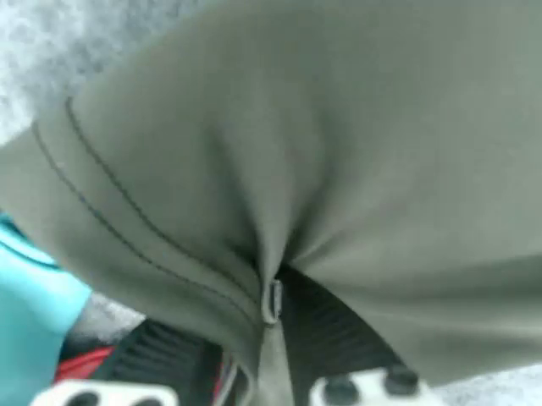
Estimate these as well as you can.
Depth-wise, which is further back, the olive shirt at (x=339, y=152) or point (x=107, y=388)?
the olive shirt at (x=339, y=152)
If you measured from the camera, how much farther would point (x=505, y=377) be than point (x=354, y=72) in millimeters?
85 millimetres
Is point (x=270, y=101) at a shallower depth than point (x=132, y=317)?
yes
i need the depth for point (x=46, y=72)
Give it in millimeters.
78 millimetres
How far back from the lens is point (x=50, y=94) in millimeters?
81 millimetres
